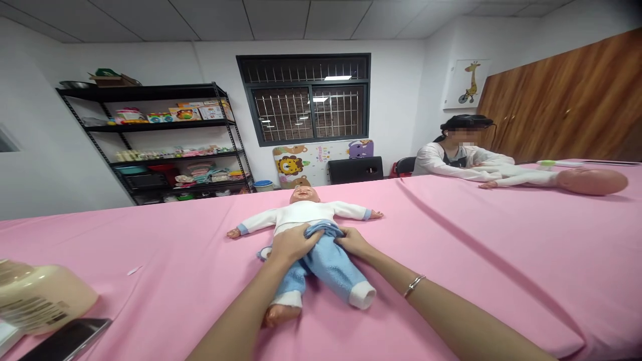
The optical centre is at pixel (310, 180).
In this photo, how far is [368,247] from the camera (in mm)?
328

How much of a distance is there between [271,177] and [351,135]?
5.082ft

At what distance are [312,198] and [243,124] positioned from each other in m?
2.223

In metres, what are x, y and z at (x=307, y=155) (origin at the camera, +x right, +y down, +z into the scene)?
(-0.043, -0.482, 2.334)

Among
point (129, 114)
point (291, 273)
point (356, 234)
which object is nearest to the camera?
point (291, 273)

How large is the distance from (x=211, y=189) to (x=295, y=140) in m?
1.580

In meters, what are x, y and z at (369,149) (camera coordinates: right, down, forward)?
(0.971, -0.670, 2.616)

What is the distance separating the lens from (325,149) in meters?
2.370

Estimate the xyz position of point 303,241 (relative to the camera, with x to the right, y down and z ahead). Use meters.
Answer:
(-0.015, 0.164, 0.324)

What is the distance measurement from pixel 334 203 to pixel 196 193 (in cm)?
268.0

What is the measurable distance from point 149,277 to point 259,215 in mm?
289

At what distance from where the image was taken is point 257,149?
2292 mm

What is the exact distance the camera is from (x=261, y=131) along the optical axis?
2228 mm

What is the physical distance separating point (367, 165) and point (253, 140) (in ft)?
5.870

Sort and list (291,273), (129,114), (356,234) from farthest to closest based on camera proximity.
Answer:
(129,114) > (356,234) > (291,273)

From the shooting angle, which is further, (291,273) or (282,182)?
(282,182)

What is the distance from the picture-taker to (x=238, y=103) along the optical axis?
2.065 m

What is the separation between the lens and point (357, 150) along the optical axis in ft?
8.291

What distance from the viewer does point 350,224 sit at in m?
0.506

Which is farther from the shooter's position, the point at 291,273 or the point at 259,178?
the point at 259,178

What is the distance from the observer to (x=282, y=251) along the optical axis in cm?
30.5

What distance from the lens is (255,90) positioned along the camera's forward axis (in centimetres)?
206.3

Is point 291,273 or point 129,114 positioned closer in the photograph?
point 291,273
